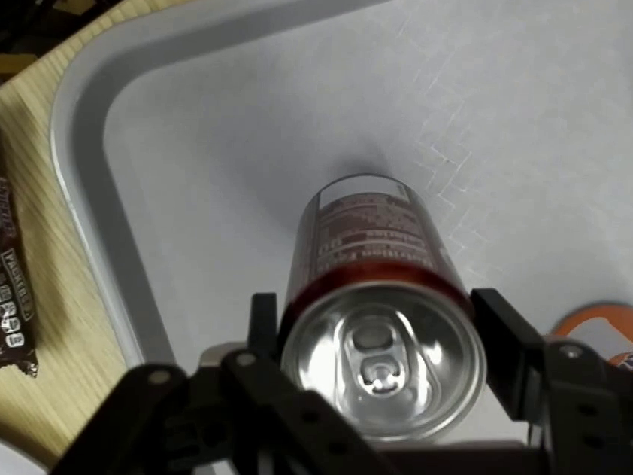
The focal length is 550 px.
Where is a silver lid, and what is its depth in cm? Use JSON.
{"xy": [384, 346], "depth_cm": 14.4}
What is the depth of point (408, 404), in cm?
14.7
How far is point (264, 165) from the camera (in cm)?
26.2
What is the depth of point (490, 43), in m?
0.239
